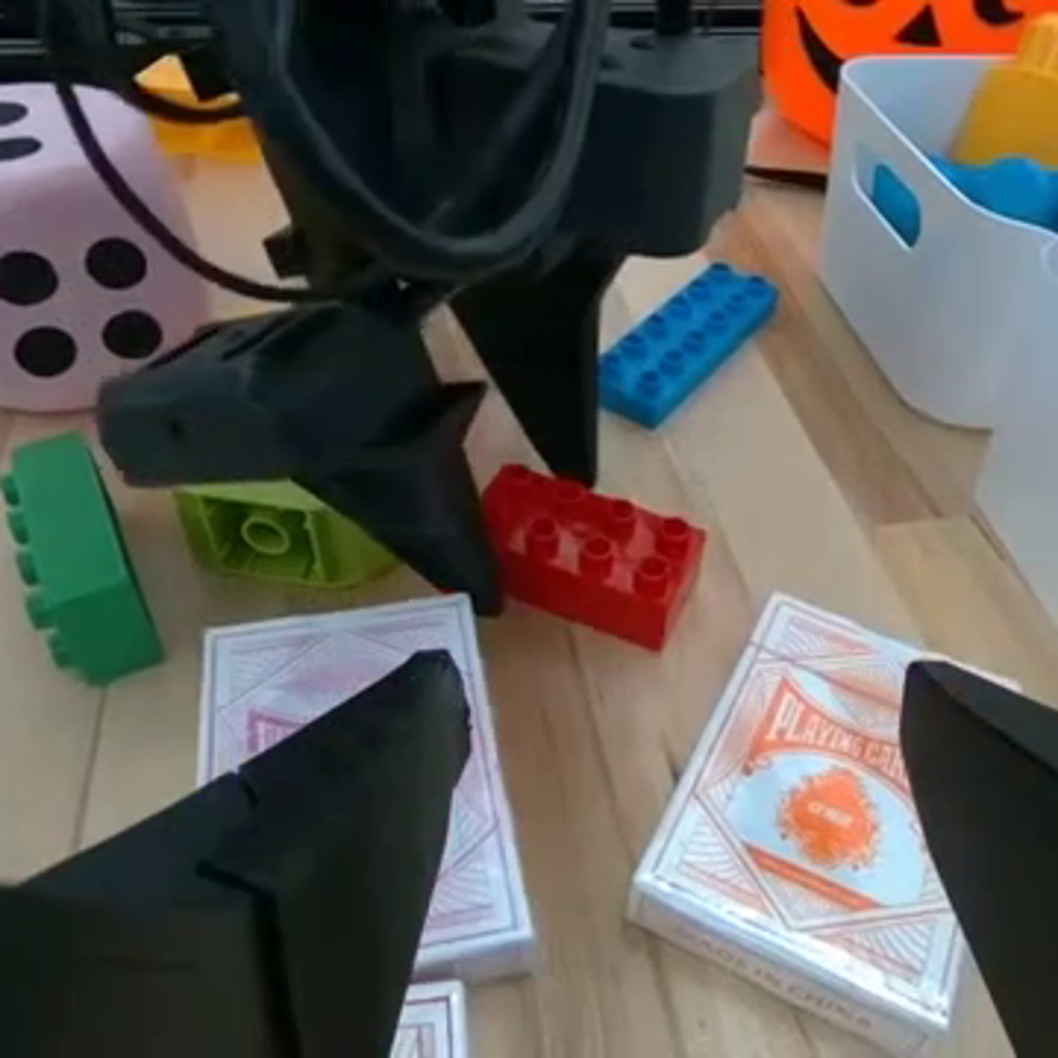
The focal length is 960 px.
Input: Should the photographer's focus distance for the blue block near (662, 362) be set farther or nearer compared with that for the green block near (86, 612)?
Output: farther
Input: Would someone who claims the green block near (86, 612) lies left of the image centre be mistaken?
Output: no
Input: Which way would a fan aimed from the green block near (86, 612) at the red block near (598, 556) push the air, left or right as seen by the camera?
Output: right
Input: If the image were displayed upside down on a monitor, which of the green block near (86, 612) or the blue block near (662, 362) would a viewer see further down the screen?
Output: the blue block
